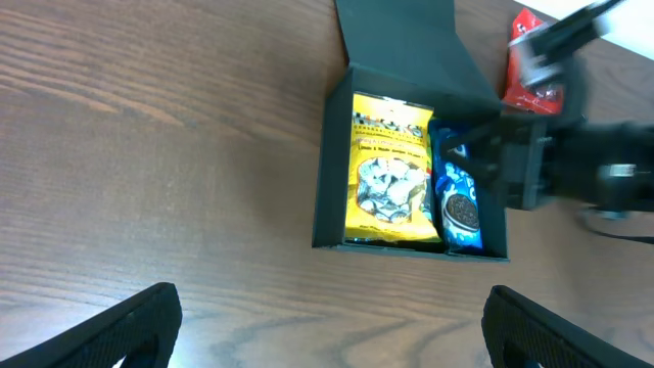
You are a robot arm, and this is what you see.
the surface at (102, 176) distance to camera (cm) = 31.1
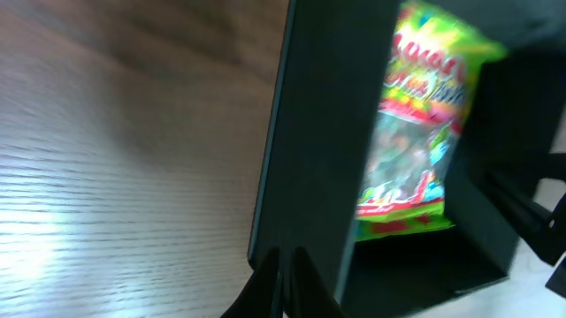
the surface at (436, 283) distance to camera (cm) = 19.9
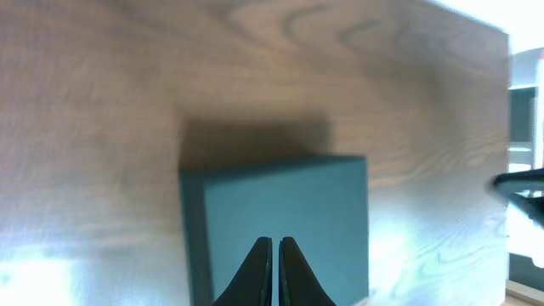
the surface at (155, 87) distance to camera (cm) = 27.8
